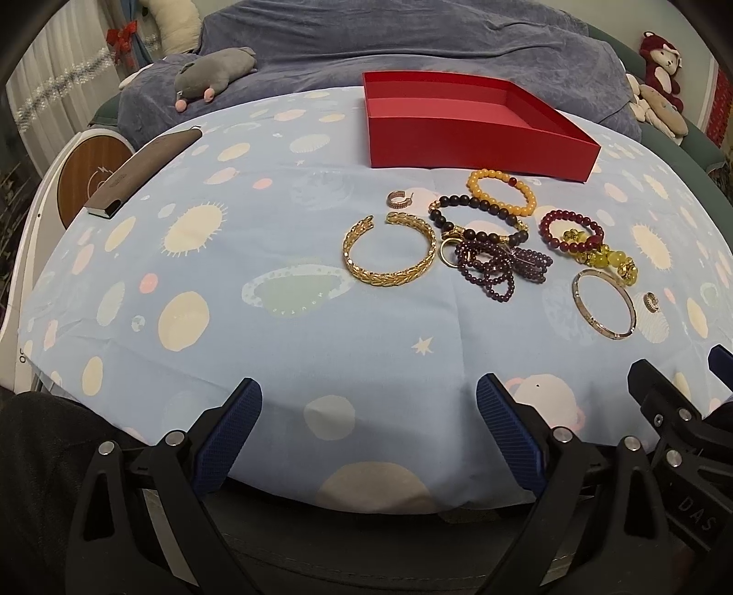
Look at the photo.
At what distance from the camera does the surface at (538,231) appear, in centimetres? 18.5
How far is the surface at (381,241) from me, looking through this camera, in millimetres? 185
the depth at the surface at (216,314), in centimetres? 16.3
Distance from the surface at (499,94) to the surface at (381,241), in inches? 15.5
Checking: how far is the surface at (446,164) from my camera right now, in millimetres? 226
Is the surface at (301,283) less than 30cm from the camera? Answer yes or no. yes
